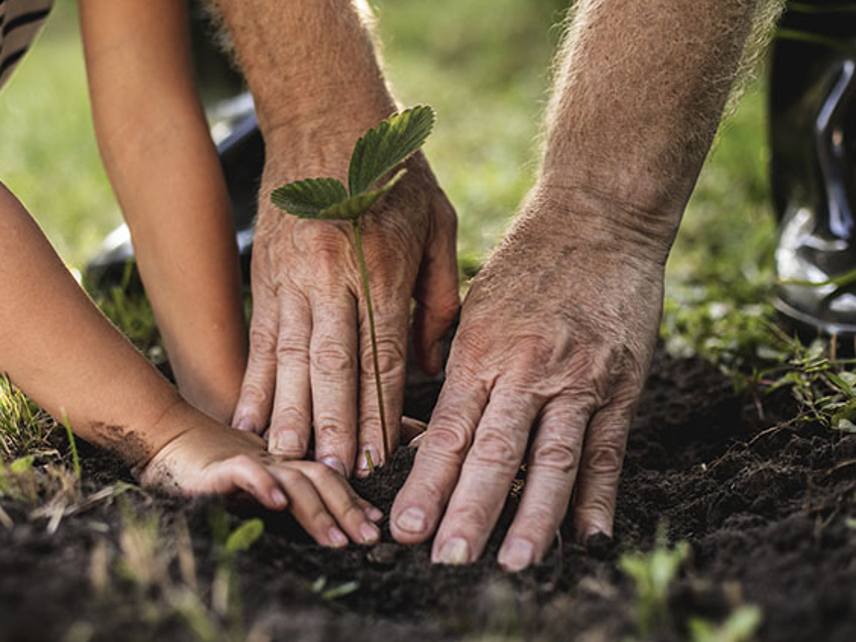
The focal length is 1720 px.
The longest visible dimension of the seedling at (361, 198) is 15.3 centimeters.
distance from the seedling at (361, 198) to the plant stem at (372, 331) is roughly 8.5 centimeters
The estimated width of the plant stem at (372, 331) is 0.3 centimeters.
The seedling at (361, 198) is at a depth of 75.9 centimeters.
Along the camera's viewing axis, the plant stem at (372, 331) is 81.8 centimeters out.
